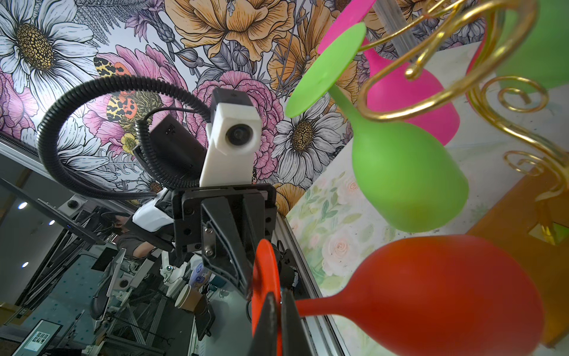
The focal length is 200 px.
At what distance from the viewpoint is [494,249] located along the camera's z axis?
0.138m

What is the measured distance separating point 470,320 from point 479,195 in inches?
12.86

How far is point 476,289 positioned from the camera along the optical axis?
4.51 inches

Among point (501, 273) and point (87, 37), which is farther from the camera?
point (87, 37)

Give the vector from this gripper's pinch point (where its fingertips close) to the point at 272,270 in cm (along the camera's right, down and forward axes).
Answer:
(-0.2, -1.2, 0.5)

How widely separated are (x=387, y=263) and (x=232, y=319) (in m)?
0.668

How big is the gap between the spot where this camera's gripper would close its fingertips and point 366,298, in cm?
6.2

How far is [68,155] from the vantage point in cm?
60.5

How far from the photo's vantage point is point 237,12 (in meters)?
0.571

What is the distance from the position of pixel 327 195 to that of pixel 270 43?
47.7 centimetres

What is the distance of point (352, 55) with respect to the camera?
11.9cm

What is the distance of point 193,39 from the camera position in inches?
22.47

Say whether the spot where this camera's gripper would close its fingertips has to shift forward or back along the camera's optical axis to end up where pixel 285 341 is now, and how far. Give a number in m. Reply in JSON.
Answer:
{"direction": "back", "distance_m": 0.029}

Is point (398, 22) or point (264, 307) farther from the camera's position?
point (398, 22)

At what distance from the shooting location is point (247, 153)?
16.7 cm

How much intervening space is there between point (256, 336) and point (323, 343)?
416mm

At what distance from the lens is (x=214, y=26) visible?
1.870 feet

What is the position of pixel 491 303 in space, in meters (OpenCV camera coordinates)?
(0.120, 0.061, 0.112)

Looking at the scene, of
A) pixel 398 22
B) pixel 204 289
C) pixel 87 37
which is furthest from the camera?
pixel 204 289

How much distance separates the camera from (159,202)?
11.61 inches

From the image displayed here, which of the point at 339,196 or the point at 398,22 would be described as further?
the point at 398,22

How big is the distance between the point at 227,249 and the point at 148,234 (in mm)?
378

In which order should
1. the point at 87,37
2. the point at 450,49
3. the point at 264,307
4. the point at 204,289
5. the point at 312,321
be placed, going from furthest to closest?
the point at 204,289 → the point at 450,49 → the point at 87,37 → the point at 312,321 → the point at 264,307

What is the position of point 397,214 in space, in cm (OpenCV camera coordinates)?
(10.9, 2.2, 18.2)

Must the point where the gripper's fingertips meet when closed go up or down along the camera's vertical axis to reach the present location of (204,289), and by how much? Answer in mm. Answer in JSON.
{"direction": "down", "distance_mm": 379}

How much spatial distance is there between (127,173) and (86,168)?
0.111m

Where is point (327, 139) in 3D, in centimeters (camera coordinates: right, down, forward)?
(18.7, -17.5, 76.5)
